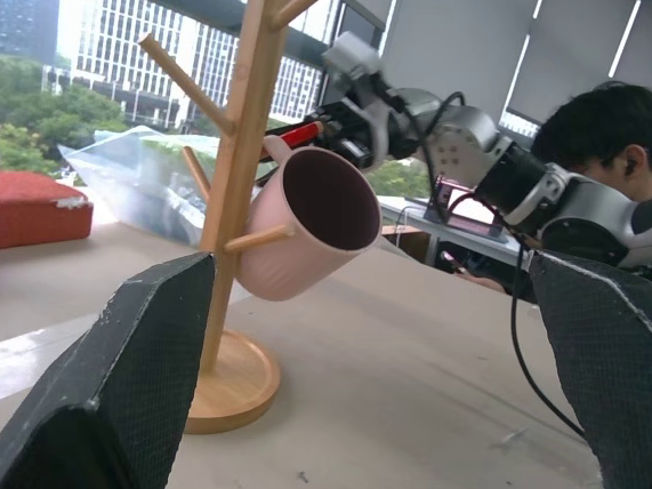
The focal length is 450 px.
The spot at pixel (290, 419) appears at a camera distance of 31.6 centimeters.
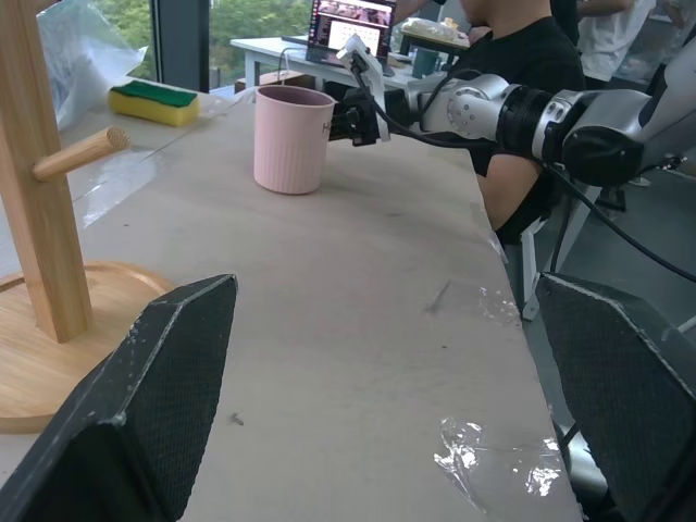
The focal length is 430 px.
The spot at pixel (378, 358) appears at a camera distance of 28.0 centimeters.
